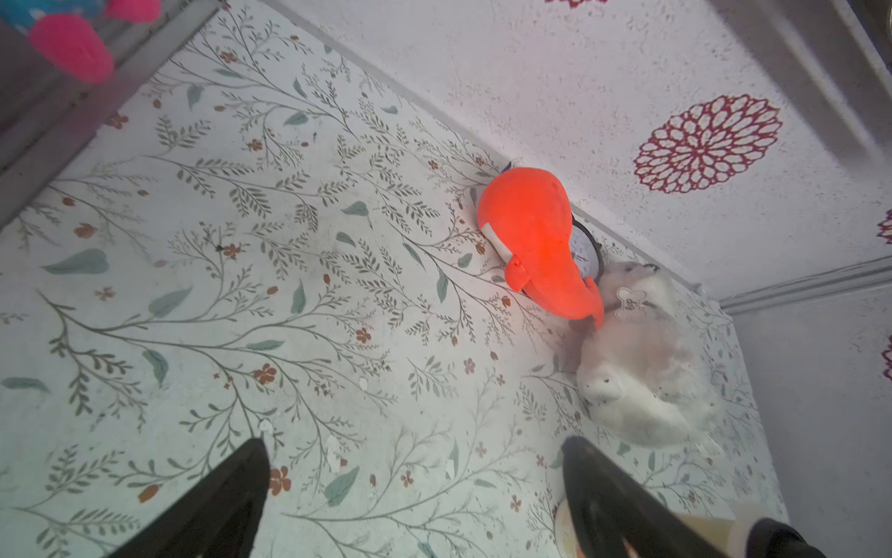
1. is the orange plush at (530, 231) left of the jaws
No
2. Does the TCP fall short of the orange plush at (530, 231) after 500 mm along its heading?
No
